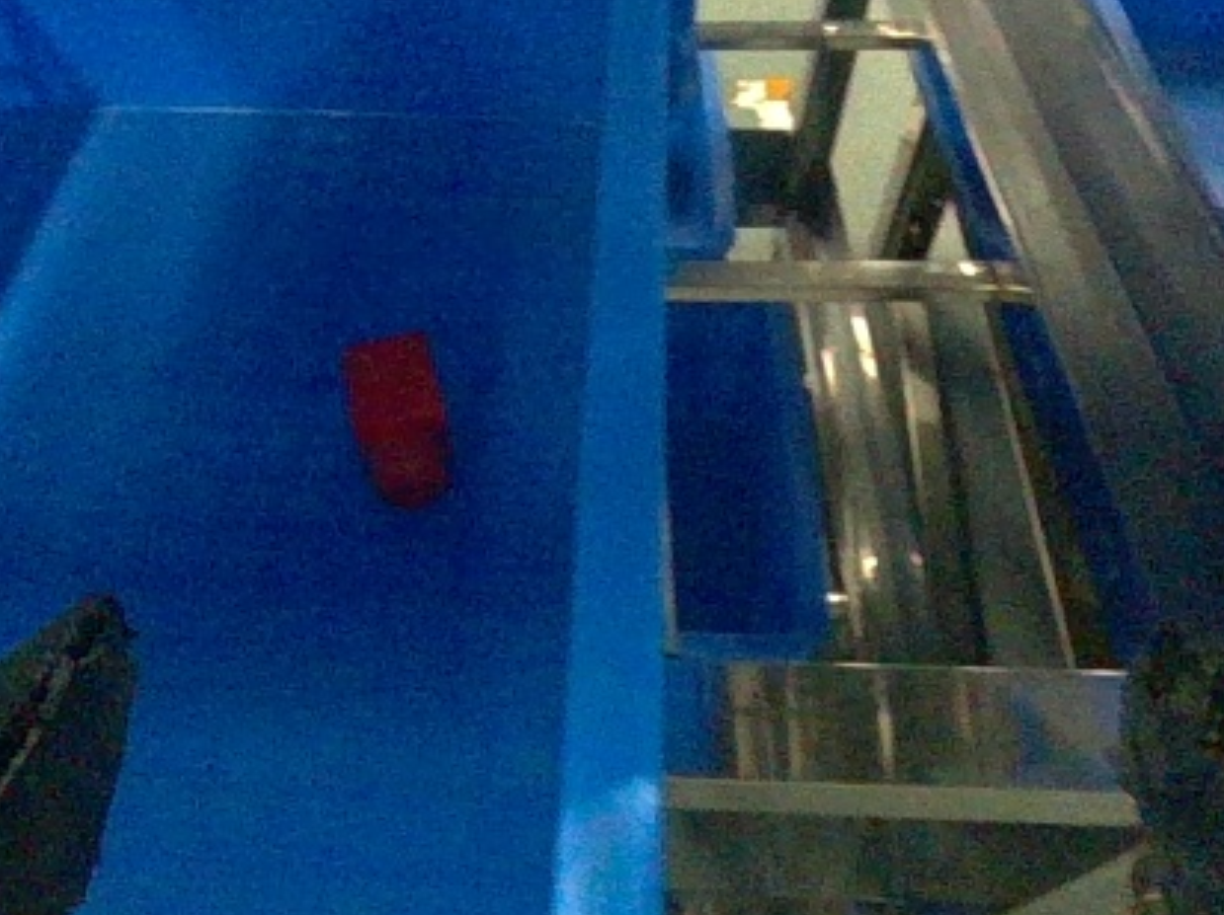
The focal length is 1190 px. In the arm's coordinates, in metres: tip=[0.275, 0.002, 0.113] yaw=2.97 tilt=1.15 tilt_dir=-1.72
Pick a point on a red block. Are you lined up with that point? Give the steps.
Red block: pixel (398, 413)
Where the gripper would land, going straight down: (604, 875)
Offset right in the picture ~ -0.061 m
Offset up in the picture ~ 0.178 m
Picture right, in the arm's axes = (cos(yaw), sin(yaw)) = (cos(2.97), sin(2.97)) = (-0.985, 0.171)
Picture up, in the arm's axes = (-sin(yaw), cos(yaw)) = (-0.171, -0.985)
Move = offset right * picture right + offset up * picture up = -0.061 * (-0.985, 0.171) + 0.178 * (-0.171, -0.985) = (0.030, -0.186) m
Goal = tip + move = (0.275, 0.002) + (0.030, -0.186) = (0.305, -0.184) m
Length of the move = sqrt(0.030**2 + (-0.186)**2) = 0.188 m
Lined up (within 0.02 m)? 0.188 >= 0.02, so no
